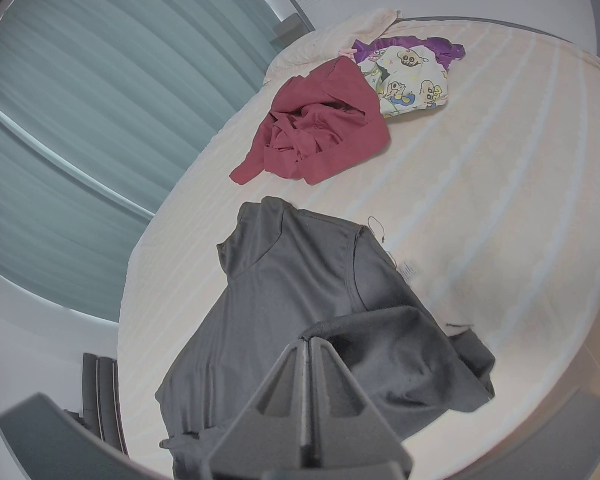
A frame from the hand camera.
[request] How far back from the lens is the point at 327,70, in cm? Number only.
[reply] 31.8
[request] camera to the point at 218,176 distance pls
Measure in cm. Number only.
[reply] 63.9
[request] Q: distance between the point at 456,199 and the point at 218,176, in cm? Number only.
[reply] 67.3
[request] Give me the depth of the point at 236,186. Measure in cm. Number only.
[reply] 51.8
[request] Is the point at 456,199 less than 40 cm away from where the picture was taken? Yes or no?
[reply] Yes
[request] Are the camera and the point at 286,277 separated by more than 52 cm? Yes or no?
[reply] No
